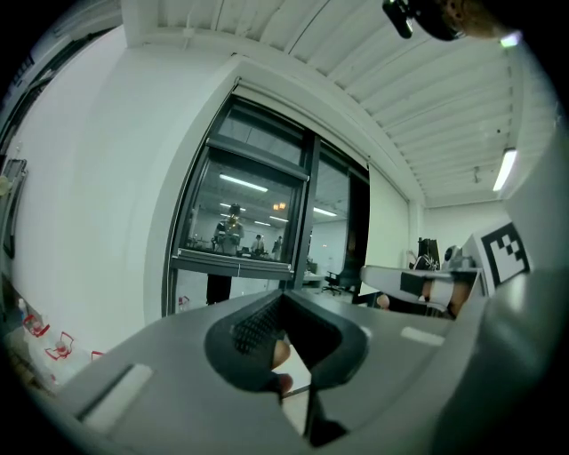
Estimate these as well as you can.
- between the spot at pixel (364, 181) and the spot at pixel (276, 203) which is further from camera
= spot at pixel (364, 181)
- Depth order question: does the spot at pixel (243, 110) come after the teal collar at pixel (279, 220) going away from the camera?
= can't see any teal collar
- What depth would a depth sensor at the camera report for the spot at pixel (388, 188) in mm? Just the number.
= 1675
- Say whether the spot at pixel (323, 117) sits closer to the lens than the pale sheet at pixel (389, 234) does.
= yes
